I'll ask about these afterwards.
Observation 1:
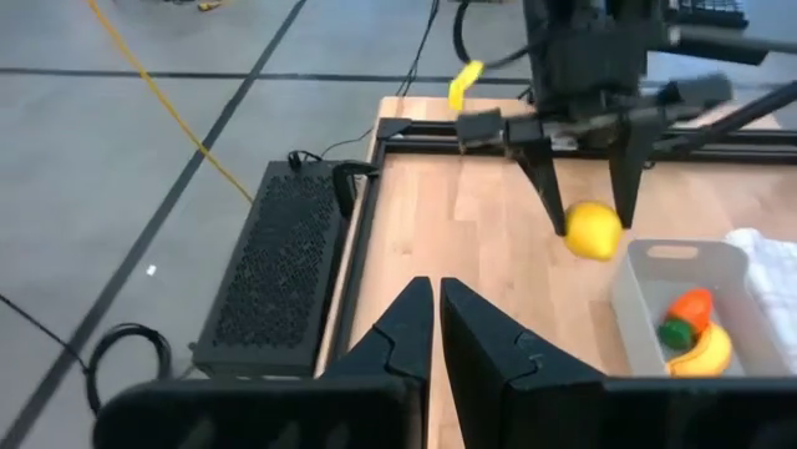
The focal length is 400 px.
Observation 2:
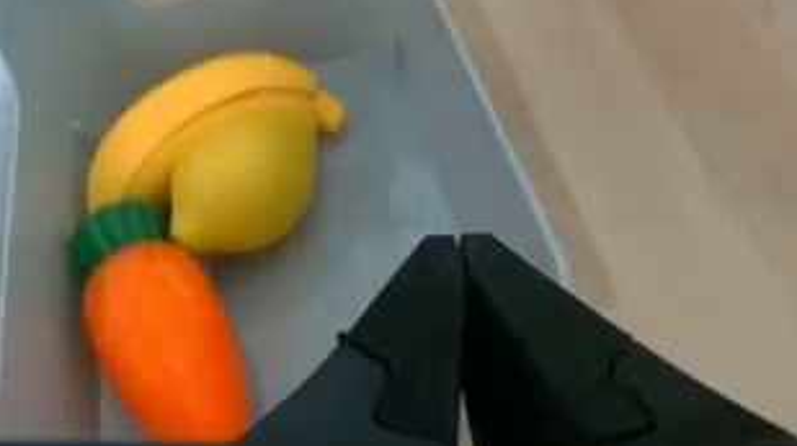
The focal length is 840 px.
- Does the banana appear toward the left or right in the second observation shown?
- left
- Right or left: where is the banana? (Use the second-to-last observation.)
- right
